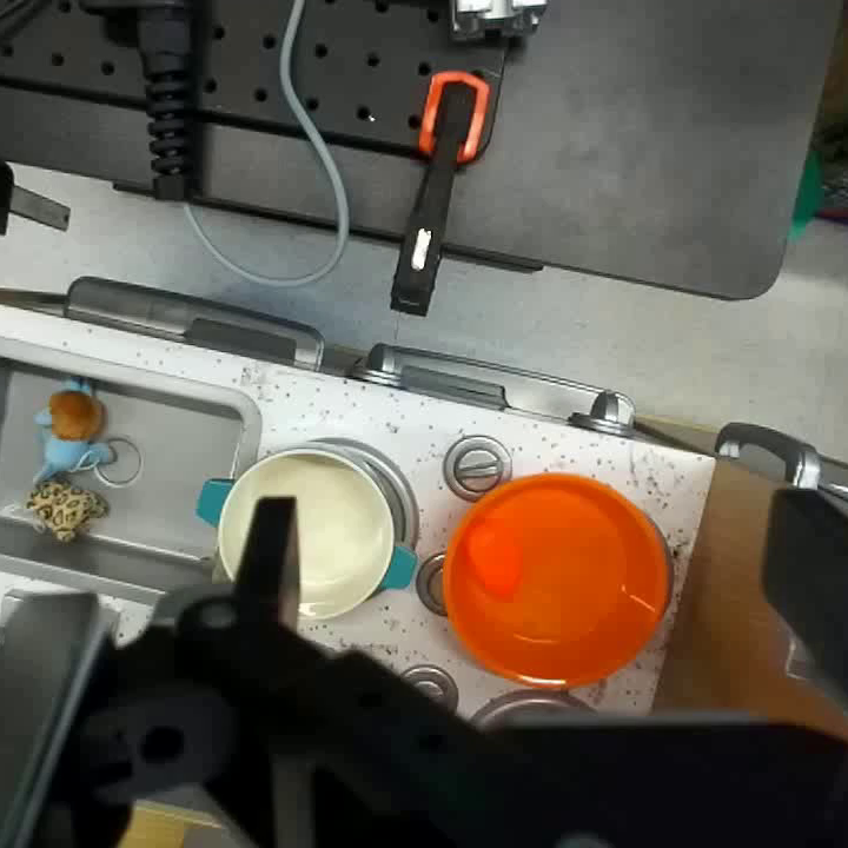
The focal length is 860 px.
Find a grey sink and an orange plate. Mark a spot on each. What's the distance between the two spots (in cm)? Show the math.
Grey sink: pixel (173, 443), depth ≈ 74.4 cm
Orange plate: pixel (581, 602), depth ≈ 67.4 cm
Difference in the image plane ≈ 35.7 cm
Depth difference = 74.4 − 67.4 = 7.0 cm
Straight-line distance = √(difference in the image plane² + depth difference²) = √(35.7² + 7.0²) = 36.4 cm
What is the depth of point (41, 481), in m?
0.741
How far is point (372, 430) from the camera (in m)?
0.685
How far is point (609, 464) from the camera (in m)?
0.681
